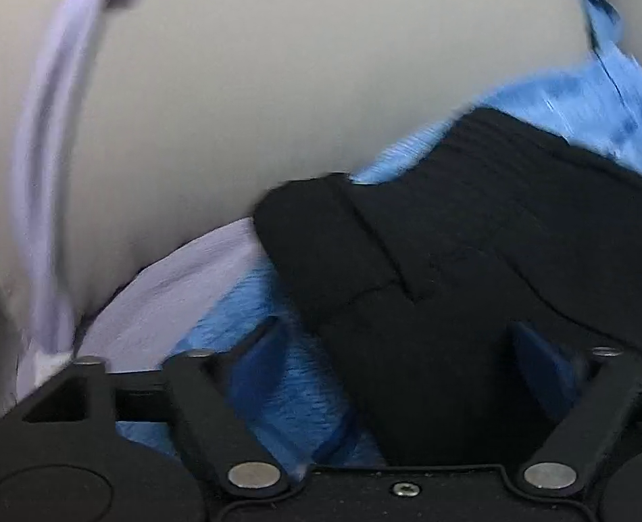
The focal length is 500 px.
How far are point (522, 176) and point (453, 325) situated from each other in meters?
0.079

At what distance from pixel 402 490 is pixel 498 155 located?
0.159 meters

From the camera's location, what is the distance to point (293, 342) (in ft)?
0.482

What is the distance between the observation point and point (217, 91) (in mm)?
185

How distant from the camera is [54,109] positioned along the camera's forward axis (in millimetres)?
144

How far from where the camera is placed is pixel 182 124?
0.177 meters

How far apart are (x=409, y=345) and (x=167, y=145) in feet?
0.361

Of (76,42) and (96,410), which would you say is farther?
(76,42)

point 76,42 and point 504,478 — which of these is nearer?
point 504,478

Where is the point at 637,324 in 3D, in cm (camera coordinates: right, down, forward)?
(10.5, 2.4, 14.5)

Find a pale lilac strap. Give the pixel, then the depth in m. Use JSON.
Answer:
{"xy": [57, 133], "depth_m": 0.145}

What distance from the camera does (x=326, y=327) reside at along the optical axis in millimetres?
139

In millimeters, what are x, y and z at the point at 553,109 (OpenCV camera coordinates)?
(173, -113, 339)

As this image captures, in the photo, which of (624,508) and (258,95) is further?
(258,95)

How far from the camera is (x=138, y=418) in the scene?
0.092 meters

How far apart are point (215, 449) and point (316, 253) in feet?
0.287

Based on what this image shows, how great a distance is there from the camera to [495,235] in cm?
16.4

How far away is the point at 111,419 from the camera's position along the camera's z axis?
0.078m
